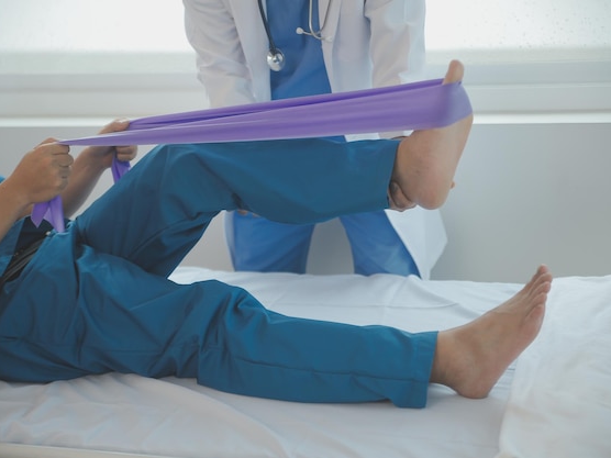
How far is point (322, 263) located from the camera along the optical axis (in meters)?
2.33

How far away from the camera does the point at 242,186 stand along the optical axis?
132 cm

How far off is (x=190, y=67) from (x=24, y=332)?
4.47ft

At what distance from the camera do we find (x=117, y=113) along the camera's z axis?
2540 millimetres

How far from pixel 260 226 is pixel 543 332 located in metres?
0.84

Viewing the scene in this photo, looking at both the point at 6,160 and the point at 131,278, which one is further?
the point at 6,160

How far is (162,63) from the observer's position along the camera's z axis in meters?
2.52

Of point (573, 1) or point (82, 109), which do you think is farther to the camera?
point (82, 109)

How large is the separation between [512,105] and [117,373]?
1426mm

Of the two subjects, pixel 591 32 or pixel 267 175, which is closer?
pixel 267 175

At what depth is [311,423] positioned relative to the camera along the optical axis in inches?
46.6

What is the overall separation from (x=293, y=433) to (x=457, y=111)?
1.83ft

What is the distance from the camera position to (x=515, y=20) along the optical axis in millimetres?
2210

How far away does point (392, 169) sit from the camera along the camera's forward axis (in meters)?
1.25

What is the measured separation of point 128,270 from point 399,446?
62 centimetres

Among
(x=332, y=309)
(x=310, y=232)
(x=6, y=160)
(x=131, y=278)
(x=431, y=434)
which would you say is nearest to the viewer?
(x=431, y=434)

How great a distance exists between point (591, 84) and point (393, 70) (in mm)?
860

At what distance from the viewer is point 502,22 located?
222 cm

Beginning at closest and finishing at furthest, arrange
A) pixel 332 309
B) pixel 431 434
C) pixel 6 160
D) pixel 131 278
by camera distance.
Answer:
pixel 431 434 → pixel 131 278 → pixel 332 309 → pixel 6 160

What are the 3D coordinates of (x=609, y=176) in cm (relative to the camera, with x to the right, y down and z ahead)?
(83, -14, 205)

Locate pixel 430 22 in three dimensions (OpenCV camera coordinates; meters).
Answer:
(0.38, -0.63, 2.28)

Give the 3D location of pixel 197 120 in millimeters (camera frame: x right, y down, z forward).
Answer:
(-200, -201, 1375)

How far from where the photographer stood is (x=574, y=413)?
3.57 feet
